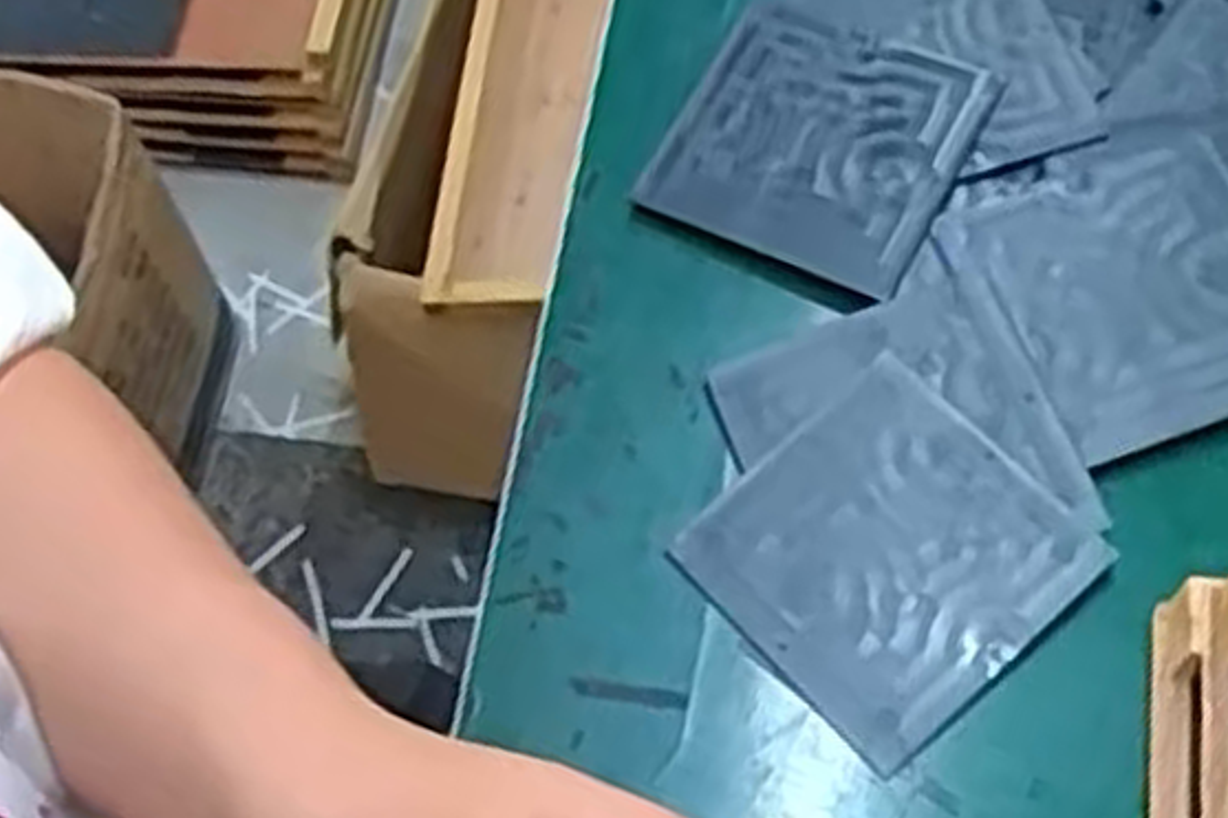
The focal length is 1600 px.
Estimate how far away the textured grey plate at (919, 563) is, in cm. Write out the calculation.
Edge pixels: (780, 680), (1012, 459)
Real size ≈ 8.0 cm
Size in the image = √((1012 − 780)² + (680 − 459)²) = 320 px
Distance = focal length × real size / size in the image = 1600 × 8.0 / 320 = 40.0 cm
